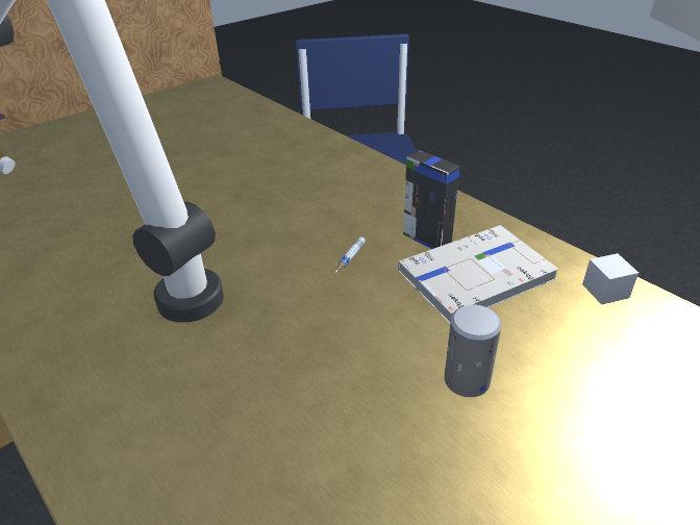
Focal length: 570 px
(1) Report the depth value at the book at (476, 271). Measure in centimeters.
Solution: roughly 98.1 centimeters
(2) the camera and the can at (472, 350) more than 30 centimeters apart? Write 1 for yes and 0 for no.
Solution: 1
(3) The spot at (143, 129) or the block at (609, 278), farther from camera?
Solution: the block at (609, 278)
